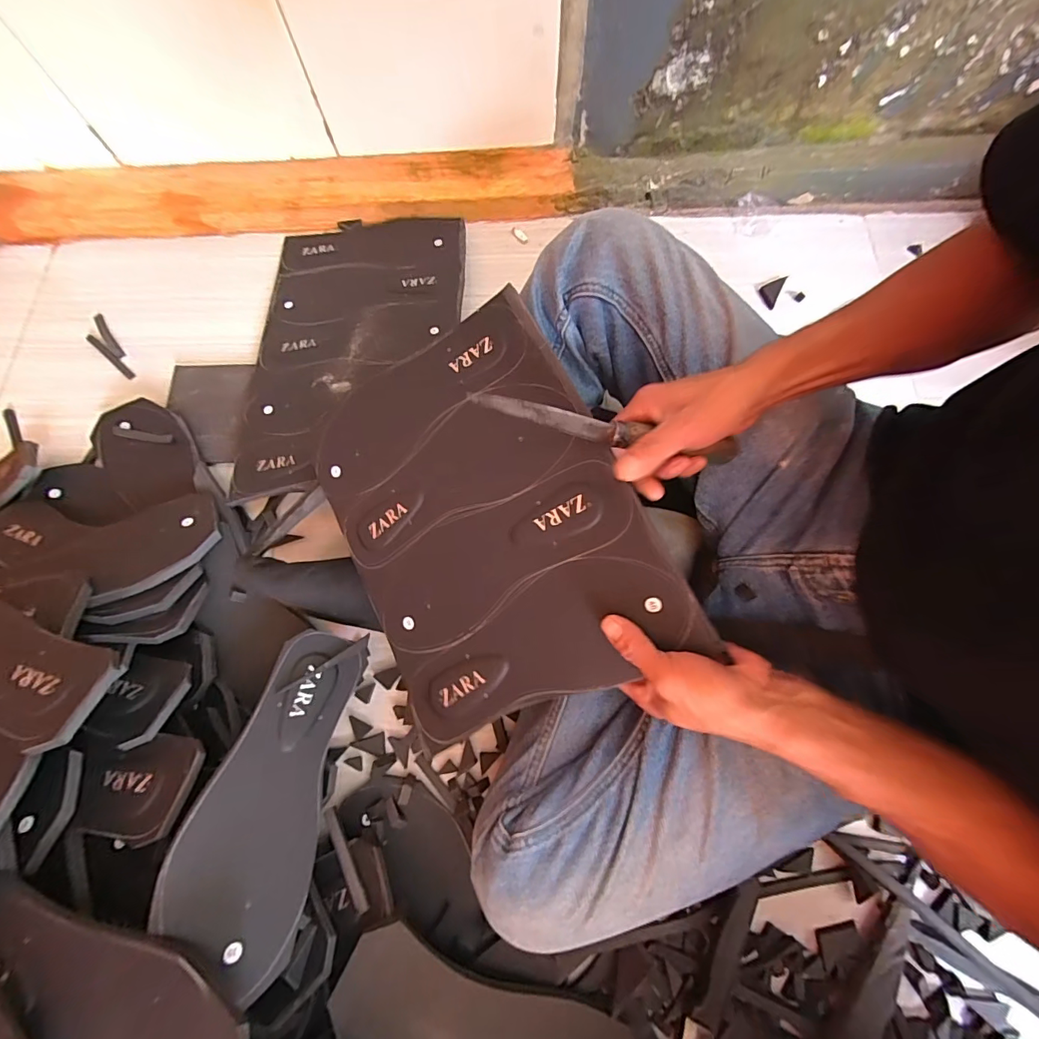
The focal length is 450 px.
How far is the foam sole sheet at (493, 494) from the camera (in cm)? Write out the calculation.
Opposite edges: (507, 287), (720, 657)
True size across the line of sight ≈ 37.5 cm
Apparent size = sqrt((720 - 507)^2 + (657 - 287)^2) = 427 px
Depth = focal length * true size / apparent size = 450 * 37.5 / 427 = 39.5 cm
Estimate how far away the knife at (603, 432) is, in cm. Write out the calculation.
Opposite edges: (474, 402), (737, 453)
True size across the line of sight ≈ 20.2 cm
Apparent size = sqrt((737 - 474)^2 + (453 - 402)^2) = 268 px
Depth = focal length * true size / apparent size = 450 * 20.2 / 268 = 33.9 cm
